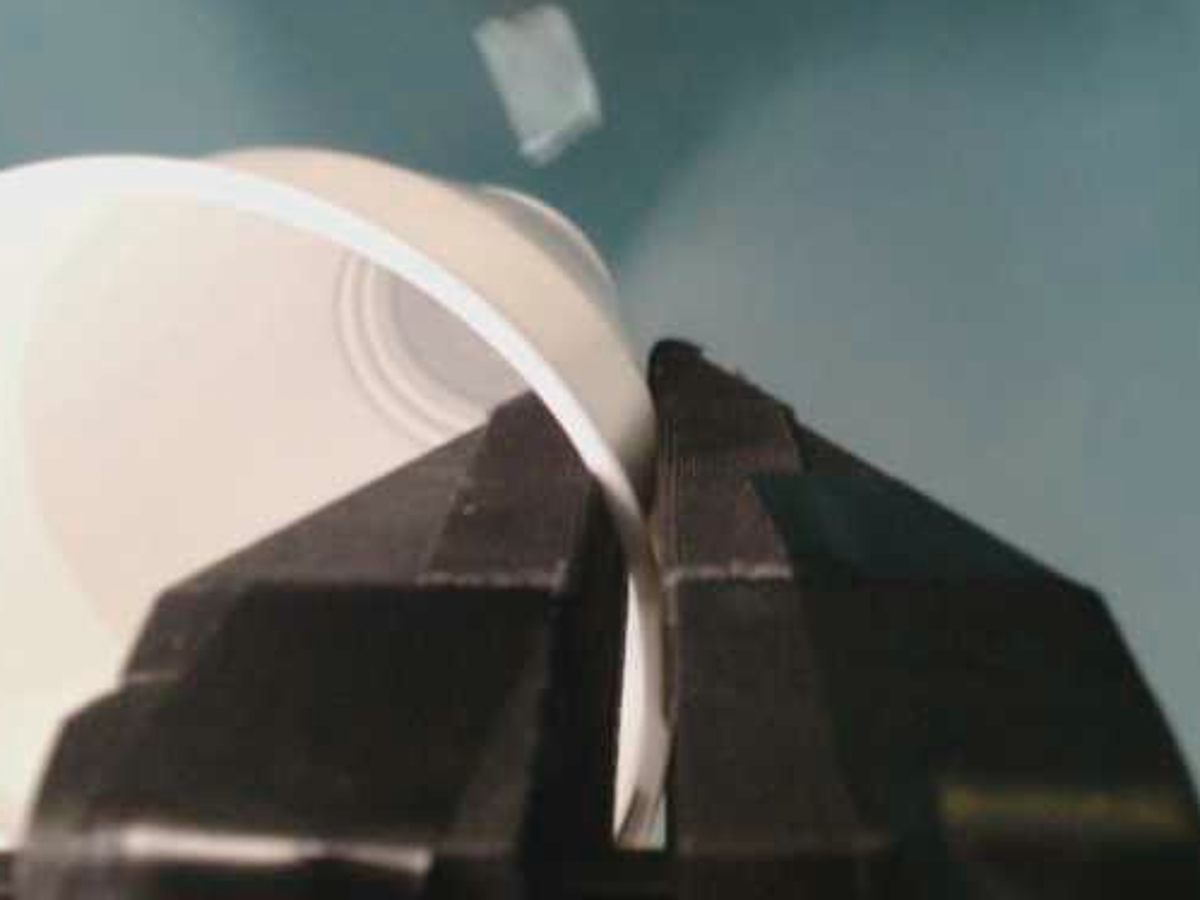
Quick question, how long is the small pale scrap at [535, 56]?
about 1.8 centimetres
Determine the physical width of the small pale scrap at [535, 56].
about 1.3 centimetres
